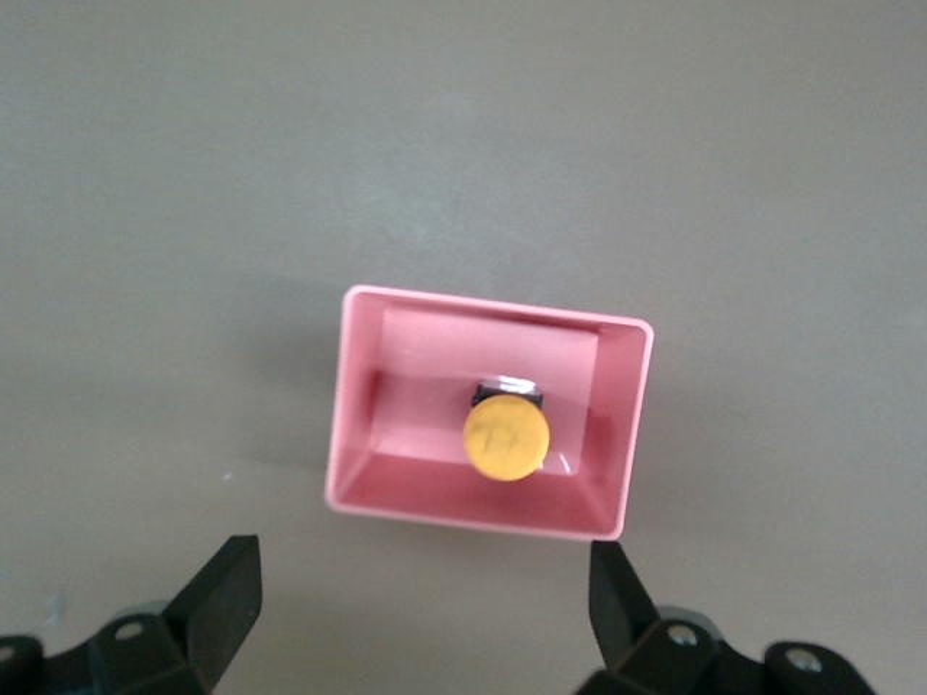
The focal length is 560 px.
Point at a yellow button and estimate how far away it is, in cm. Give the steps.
Location: (507, 433)
Endpoints: (506, 394), (506, 479)
Size in pixels = 479 - 394 = 85 px
Real size ~ 3.9 cm
Distance = focal length * real size / size in pixels = 560 * 3.9 / 85 = 25.7 cm
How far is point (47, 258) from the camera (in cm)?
32.2
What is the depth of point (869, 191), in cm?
32.0
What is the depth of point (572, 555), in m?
0.344
